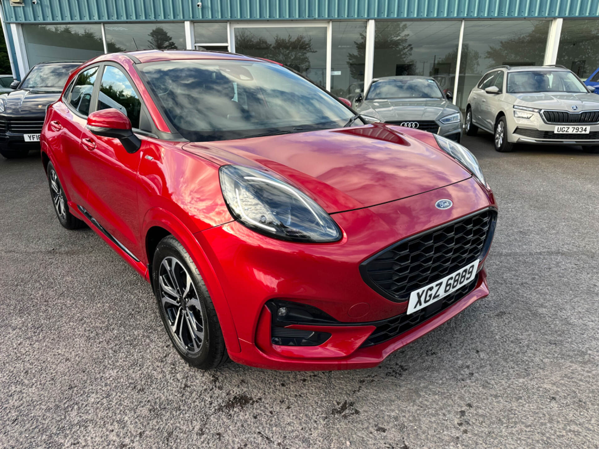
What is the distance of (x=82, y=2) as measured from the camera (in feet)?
40.0

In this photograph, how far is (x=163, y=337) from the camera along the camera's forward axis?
7.73 ft

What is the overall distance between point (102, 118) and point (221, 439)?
1600mm

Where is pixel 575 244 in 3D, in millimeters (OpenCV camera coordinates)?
(2235, 160, 3471)

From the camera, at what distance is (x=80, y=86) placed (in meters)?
3.37

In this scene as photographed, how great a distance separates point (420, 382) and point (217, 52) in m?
2.54

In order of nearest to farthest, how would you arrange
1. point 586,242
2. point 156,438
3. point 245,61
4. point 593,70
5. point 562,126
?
point 156,438, point 245,61, point 586,242, point 562,126, point 593,70

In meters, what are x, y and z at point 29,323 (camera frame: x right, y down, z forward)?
(-1.56, 0.58, 2.49)

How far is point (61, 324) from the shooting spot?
8.12 ft

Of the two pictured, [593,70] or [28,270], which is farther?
[593,70]

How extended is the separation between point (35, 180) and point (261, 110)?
492 cm

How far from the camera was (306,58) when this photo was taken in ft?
41.9

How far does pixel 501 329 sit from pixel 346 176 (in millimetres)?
1278

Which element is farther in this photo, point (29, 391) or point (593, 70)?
point (593, 70)

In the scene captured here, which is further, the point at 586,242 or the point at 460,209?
the point at 586,242

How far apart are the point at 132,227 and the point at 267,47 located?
1164cm

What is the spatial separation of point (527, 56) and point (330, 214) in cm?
1423

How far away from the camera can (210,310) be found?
5.79ft

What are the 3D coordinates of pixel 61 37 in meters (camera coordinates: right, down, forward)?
(-7.10, -5.58, 12.80)

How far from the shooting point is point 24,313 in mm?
2596

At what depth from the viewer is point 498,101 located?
7.78m

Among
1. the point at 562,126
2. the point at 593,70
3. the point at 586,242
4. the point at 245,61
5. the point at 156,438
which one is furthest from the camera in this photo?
the point at 593,70

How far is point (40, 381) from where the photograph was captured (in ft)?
6.61
